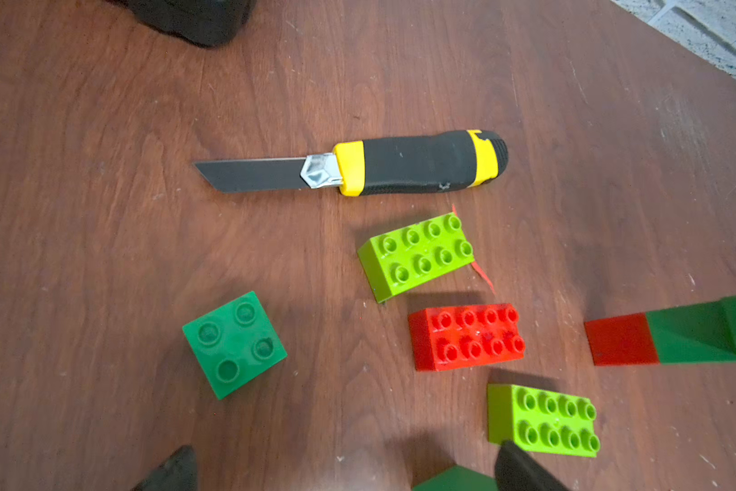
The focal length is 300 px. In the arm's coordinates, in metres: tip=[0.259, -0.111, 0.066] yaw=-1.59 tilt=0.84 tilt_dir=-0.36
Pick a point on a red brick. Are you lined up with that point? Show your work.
Red brick: pixel (468, 336)
Going straight down, the gripper lands at: (309, 429)
Offset right in the picture ≈ 0.083 m
Offset up in the picture ≈ 0.042 m
Picture right, in the arm's axes = (cos(yaw), sin(yaw)) = (cos(-1.59), sin(-1.59)) = (-0.019, -1.000)
Picture up, in the arm's axes = (-sin(yaw), cos(yaw)) = (1.000, -0.019)
Move = offset right * picture right + offset up * picture up = 0.083 * (-0.019, -1.000) + 0.042 * (1.000, -0.019) = (0.040, -0.084) m
Goal = tip + move = (0.259, -0.111) + (0.040, -0.084) = (0.299, -0.195) m
Distance to move = sqrt(0.040^2 + (-0.084)^2) = 0.093 m
Lined up (within 0.02 m)? 0.093 >= 0.02, so no
